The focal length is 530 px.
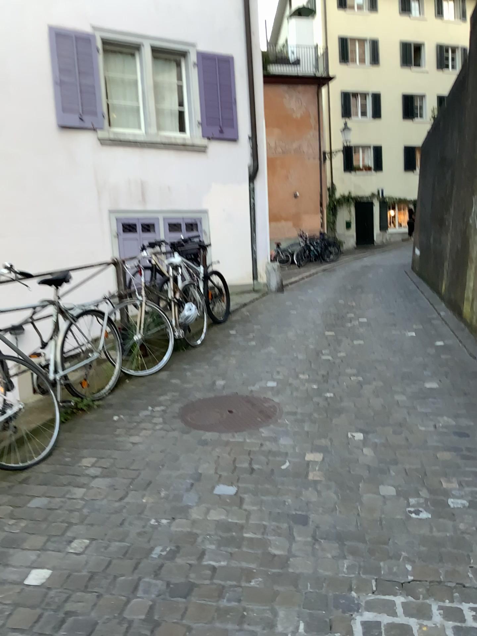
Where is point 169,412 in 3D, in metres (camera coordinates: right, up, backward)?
(-0.48, -0.71, -3.71)

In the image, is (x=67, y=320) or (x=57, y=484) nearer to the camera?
(x=57, y=484)

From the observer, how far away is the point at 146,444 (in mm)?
3189

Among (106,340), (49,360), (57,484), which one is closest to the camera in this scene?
(57,484)

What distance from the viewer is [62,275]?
3740mm

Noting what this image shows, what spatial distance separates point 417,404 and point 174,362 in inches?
87.8

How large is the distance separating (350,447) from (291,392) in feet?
3.28

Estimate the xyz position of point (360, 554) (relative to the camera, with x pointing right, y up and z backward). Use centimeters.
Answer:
(48, -96, -209)

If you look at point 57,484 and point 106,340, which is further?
point 106,340

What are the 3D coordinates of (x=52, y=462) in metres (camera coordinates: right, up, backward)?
(-1.05, -0.85, -2.98)

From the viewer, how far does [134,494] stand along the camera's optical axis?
2607 millimetres

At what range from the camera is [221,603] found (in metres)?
1.85

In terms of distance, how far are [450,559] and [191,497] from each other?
117 cm

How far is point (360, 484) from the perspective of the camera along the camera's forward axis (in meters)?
2.61

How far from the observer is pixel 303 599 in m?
1.86

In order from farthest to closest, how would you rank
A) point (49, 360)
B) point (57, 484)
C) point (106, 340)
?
point (106, 340)
point (49, 360)
point (57, 484)

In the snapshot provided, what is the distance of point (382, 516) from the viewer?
91.7 inches

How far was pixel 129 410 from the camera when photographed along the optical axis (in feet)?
12.4

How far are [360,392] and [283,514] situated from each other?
1.70 m

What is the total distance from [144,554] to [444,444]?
70.3 inches

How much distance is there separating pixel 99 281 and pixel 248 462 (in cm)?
206

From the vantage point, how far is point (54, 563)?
82.9 inches
